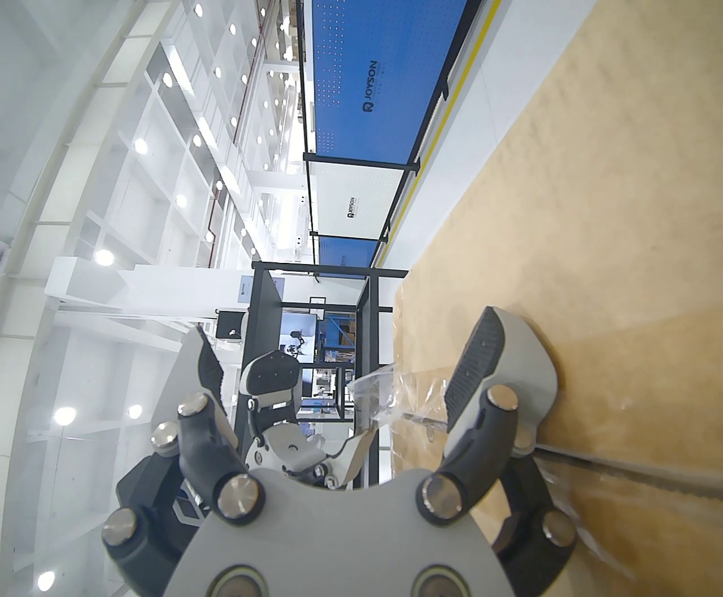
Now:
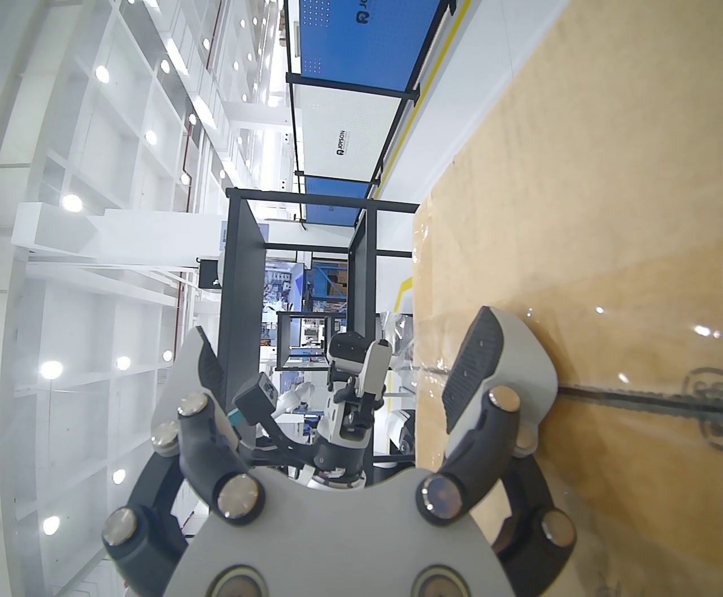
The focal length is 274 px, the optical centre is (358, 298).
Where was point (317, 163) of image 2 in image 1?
[330, 224]
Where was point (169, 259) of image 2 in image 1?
[189, 311]
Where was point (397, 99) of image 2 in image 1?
[401, 171]
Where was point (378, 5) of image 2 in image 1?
[381, 96]
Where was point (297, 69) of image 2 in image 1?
[312, 143]
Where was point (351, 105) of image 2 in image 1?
[360, 175]
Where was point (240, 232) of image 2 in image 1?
[262, 295]
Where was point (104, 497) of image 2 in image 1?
[101, 556]
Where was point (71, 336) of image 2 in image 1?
[88, 384]
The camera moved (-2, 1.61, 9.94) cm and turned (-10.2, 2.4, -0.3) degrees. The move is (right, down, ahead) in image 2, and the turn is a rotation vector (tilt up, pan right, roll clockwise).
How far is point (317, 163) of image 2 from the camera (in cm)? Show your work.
Match in image 1: (330, 224)
Lens distortion: small
Without the rotation = (330, 224) rotated by (10.2, -2.4, 0.3) degrees = (317, 168)
Disparity in y = 168 - 163 = 5 px, too small to triangulate
Depth by eye ≈ 281.7 cm
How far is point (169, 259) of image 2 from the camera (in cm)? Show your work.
Match in image 1: (189, 311)
Lens distortion: small
Without the rotation = (189, 311) rotated by (10.2, -2.4, 0.3) degrees = (171, 261)
Disparity in x = 171 - 169 = 2 px, too small to triangulate
Depth by eye ≈ 338.6 cm
